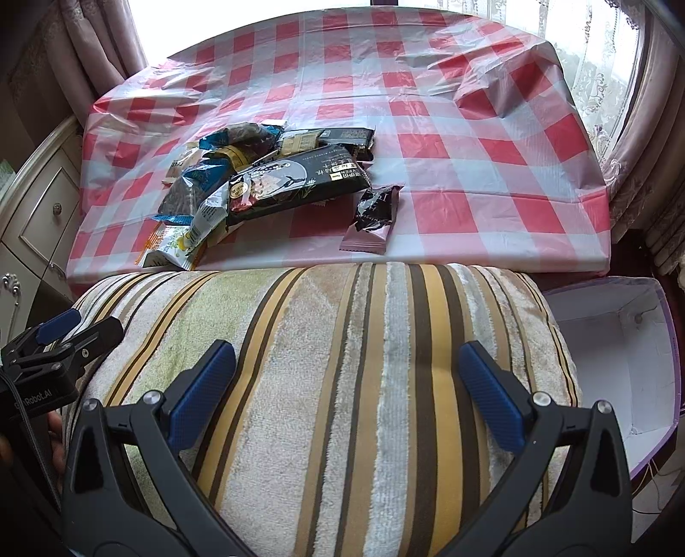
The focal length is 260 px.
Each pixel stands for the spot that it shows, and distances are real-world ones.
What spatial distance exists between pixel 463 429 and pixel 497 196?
234 millimetres

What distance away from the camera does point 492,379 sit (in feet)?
0.254

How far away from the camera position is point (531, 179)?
0.247 metres

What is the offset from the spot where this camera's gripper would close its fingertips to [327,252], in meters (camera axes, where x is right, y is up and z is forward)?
(-0.017, 0.048, 0.085)

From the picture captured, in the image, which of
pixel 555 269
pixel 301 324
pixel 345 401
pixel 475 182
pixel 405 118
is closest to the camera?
pixel 345 401

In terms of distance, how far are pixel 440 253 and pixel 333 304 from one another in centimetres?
11.3

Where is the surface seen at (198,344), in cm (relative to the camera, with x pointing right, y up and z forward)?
(-7.5, -4.0, 11.4)

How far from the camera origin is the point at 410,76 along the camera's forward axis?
1.265 ft

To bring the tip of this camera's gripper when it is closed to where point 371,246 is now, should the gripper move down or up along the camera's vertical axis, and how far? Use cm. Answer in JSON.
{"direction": "up", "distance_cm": 5.2}

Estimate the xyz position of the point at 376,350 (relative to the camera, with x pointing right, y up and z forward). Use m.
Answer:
(0.013, -0.035, 0.107)

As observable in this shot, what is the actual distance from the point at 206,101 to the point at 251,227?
1.444 ft

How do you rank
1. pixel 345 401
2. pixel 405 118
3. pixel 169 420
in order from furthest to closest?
pixel 405 118 → pixel 345 401 → pixel 169 420

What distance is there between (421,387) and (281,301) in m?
0.080

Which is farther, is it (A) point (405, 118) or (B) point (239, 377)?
(A) point (405, 118)

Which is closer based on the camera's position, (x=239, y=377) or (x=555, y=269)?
(x=239, y=377)

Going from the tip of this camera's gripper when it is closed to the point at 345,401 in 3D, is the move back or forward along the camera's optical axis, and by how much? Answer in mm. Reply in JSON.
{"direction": "back", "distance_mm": 38}

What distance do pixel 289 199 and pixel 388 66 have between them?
15.98 inches

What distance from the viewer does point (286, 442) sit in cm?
7.9

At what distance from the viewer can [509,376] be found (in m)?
0.076

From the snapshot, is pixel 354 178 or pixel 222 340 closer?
pixel 222 340

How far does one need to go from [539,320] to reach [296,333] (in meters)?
0.137

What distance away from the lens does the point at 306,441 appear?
7.9cm

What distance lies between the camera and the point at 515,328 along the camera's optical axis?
0.383 feet

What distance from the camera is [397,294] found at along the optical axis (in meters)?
0.133

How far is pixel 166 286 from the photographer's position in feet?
0.518

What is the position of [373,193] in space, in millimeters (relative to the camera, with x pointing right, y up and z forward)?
(23, 63, 221)

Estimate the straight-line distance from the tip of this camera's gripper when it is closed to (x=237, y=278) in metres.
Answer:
0.082
